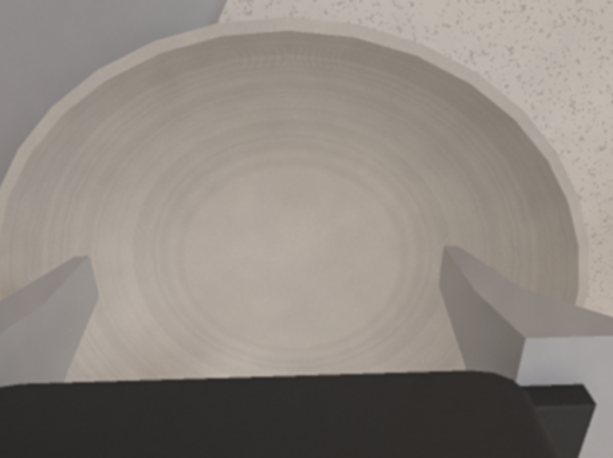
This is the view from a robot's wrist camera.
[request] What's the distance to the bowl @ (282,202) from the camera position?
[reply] 0.190 m.
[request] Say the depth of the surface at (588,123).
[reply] 0.180 m.
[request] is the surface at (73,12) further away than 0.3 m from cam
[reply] No.
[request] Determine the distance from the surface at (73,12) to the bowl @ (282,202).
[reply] 0.090 m.
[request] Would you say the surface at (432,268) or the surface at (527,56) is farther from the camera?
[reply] The surface at (432,268).
